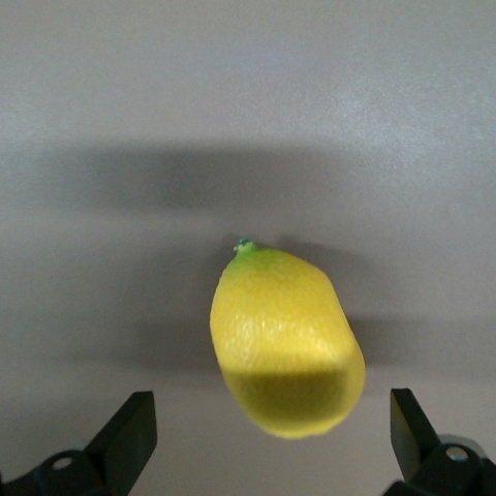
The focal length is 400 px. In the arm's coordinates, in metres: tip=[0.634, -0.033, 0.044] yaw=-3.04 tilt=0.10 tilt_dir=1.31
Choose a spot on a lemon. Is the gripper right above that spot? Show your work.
Lemon: at (287, 348)
Spot straight below the gripper: (273, 395)
Gap right in the image ≈ 0.006 m
Gap up in the image ≈ 0.021 m
Image right, in the arm's axes = (cos(yaw), sin(yaw)) = (cos(-3.04), sin(-3.04)) = (-0.995, -0.101)
Image up, in the arm's axes = (-sin(yaw), cos(yaw)) = (0.101, -0.995)
Move = gap right × image right + gap up × image up = 0.006 × (-0.995, -0.101) + 0.021 × (0.101, -0.995) = (-0.004, -0.022) m
Target = tip + move = (0.634, -0.033) + (-0.004, -0.022) = (0.630, -0.055) m
Length of the move = √((-0.004)² + (-0.022)²) = 0.022 m
Lined up (within 0.02 m)? 0.022 ≥ 0.02, so no
